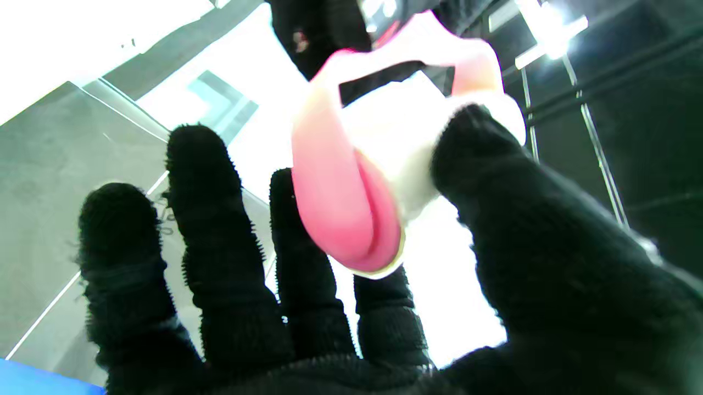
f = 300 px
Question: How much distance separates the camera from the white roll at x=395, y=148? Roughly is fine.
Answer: roughly 3 in

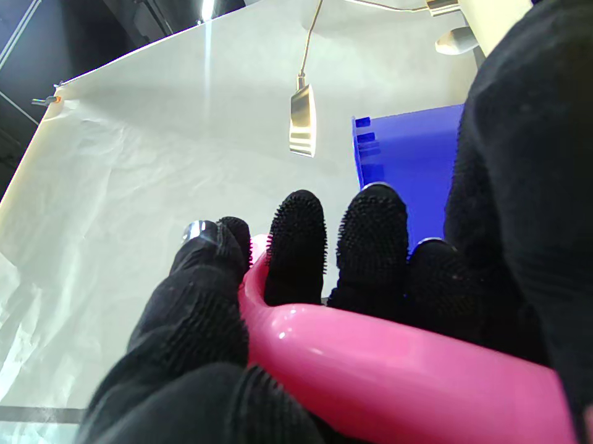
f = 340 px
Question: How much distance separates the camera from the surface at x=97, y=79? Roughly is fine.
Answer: roughly 41 in

